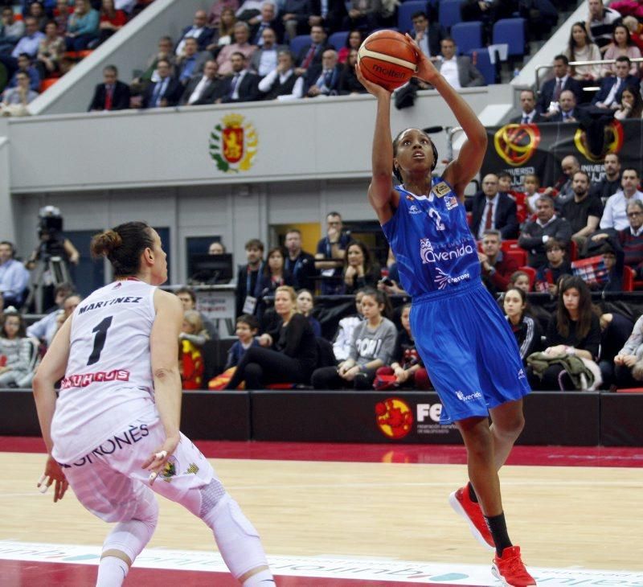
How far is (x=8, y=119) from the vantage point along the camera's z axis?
1933 centimetres

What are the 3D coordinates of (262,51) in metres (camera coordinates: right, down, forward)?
(-0.89, -3.64, 18.08)

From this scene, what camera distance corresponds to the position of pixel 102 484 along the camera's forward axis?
3914mm

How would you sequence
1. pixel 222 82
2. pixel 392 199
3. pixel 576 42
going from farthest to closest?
pixel 222 82 > pixel 576 42 > pixel 392 199

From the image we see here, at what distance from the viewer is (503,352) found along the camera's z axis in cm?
506

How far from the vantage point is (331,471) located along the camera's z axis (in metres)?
8.80

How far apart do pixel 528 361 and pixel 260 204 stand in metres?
9.13

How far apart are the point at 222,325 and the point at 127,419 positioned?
11.4 metres

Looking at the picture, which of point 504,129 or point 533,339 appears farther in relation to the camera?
point 504,129

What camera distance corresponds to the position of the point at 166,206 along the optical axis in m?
19.3

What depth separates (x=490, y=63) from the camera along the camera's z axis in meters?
16.8

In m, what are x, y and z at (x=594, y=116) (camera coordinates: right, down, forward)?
(3.13, -2.02, 13.77)

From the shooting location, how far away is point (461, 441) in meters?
10.2

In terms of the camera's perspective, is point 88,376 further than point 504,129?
No

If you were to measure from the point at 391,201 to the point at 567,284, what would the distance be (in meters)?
5.35

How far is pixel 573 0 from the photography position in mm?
17875

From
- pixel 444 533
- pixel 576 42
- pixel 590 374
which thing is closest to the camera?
pixel 444 533

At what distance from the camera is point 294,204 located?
18.4m

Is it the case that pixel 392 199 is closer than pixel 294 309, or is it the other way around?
pixel 392 199

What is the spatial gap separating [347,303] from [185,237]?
772 cm

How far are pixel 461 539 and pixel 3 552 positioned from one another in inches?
88.5

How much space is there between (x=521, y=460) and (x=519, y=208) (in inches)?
200

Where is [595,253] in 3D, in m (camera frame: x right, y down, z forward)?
(2.63, -0.38, 11.49)
